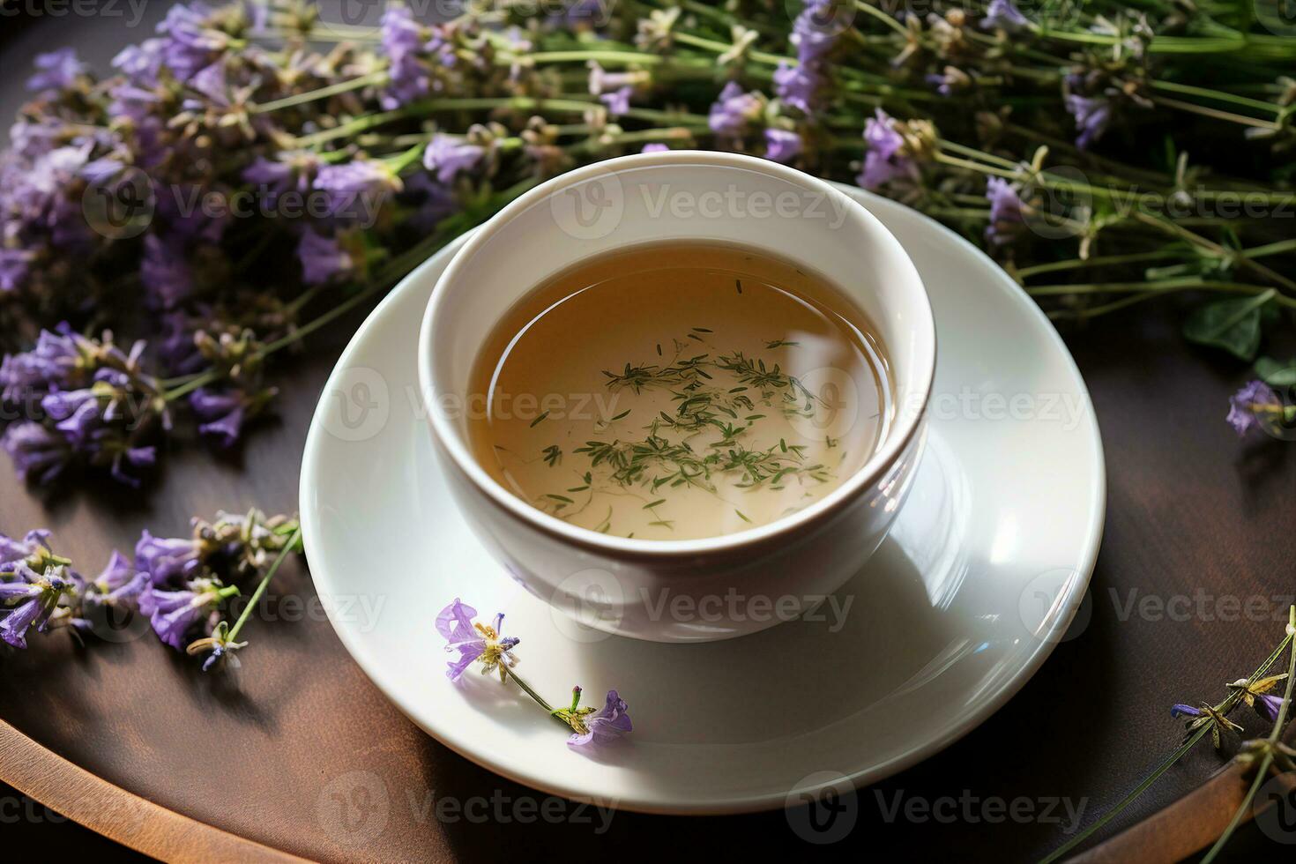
farther item, the spot at (549, 400) vs the spot at (157, 279):
spot at (157, 279)
the lavender sprig at (504, 667) z distance from camera (mm):
321
the white saucer distance to camera (mm):
323
